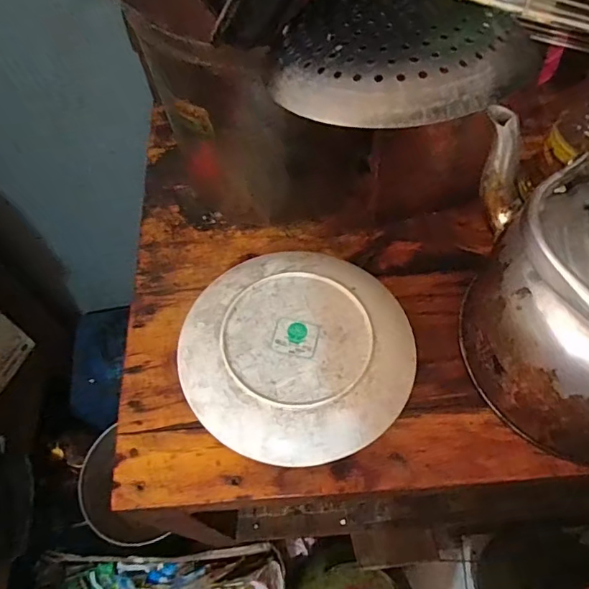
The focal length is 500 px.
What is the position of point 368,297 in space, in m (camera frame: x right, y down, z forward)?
(0.065, 0.003, 0.430)

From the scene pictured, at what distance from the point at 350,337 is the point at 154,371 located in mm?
190

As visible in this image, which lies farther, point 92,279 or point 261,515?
point 92,279

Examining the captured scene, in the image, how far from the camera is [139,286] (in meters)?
0.506

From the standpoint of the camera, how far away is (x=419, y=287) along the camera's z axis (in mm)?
506

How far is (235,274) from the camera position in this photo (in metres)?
0.451

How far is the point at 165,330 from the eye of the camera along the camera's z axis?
48.2 cm

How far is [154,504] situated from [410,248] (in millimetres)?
350

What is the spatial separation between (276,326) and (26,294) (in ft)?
2.323

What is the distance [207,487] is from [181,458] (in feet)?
0.108

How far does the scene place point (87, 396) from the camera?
3.507 ft

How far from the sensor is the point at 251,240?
53.6 cm

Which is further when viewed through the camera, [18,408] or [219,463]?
[18,408]

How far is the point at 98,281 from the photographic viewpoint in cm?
104.9

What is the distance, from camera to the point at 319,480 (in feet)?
1.338

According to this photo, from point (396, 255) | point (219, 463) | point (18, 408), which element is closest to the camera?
point (219, 463)

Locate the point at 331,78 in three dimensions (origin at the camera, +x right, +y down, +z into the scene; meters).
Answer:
(0.020, -0.117, 0.269)

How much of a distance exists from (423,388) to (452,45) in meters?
0.292

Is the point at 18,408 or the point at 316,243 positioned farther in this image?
the point at 18,408

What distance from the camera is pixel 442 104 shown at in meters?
0.256

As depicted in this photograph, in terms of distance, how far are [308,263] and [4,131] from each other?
0.570 m

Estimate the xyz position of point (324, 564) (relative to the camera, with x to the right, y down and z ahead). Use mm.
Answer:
(62, 561, 1030)

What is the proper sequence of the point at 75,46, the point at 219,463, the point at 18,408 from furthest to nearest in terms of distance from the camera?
the point at 18,408 > the point at 75,46 > the point at 219,463
